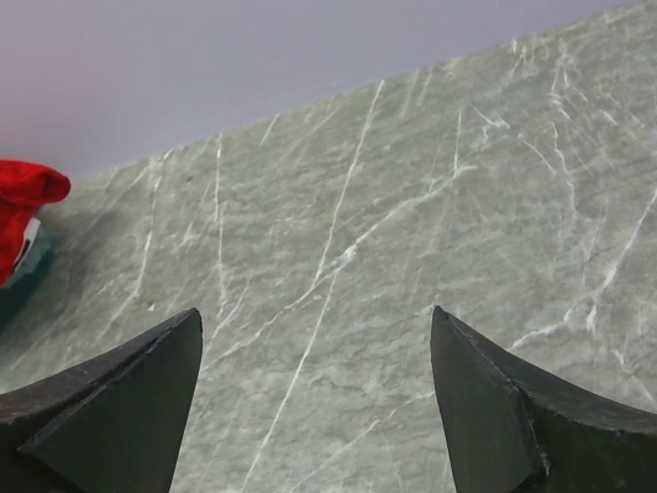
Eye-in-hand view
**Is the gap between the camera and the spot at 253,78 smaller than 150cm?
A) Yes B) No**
A

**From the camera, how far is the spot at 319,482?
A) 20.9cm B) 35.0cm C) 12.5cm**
B

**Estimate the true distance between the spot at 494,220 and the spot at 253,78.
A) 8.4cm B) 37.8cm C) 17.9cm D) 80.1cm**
B

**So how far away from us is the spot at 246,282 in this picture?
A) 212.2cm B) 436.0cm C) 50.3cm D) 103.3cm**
C

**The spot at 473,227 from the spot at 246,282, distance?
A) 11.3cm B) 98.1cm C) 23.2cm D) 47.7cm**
C

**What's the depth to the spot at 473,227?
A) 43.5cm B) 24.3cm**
A

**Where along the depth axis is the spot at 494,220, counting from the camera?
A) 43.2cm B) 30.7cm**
A

